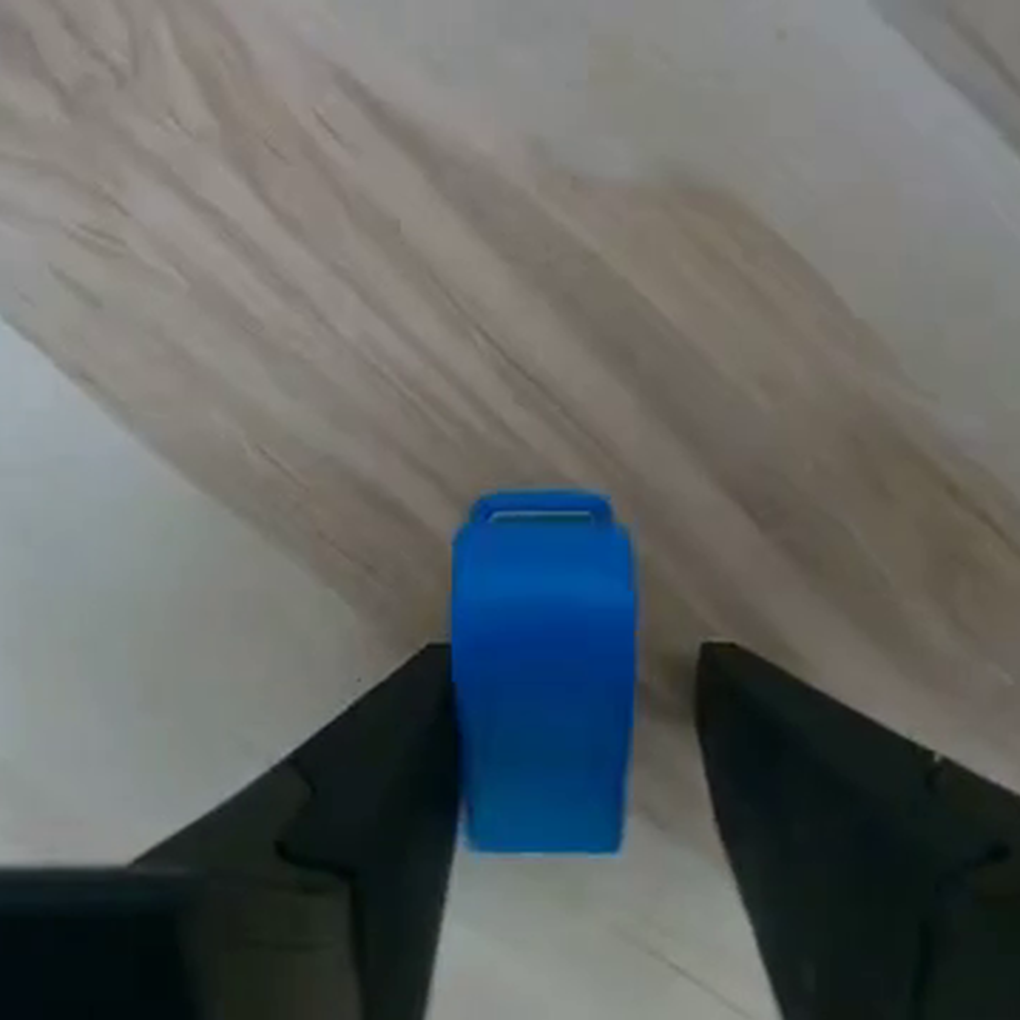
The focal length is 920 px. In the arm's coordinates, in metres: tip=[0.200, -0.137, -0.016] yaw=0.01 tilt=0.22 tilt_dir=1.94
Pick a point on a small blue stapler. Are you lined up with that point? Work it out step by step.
Small blue stapler: pixel (544, 669)
Spot straight below the gripper: (588, 680)
Gap right in the picture ≈ -0.005 m
Gap up in the picture ≈ 0.008 m
Picture right, in the arm's axes = (cos(yaw), sin(yaw)) = (cos(0.01), sin(0.01)) = (1.000, 0.010)
Picture up, in the arm's axes = (-sin(yaw), cos(yaw)) = (-0.010, 1.000)
Move = gap right × picture right + gap up × picture up = -0.005 × (1.000, 0.010) + 0.008 × (-0.010, 1.000) = (-0.005, 0.008) m
Target = tip + move = (0.200, -0.137) + (-0.005, 0.008) = (0.195, -0.129) m
Length of the move = √((-0.005)² + 0.008²) = 0.009 m
Lined up (within 0.02 m)? 0.009 < 0.02, so yes
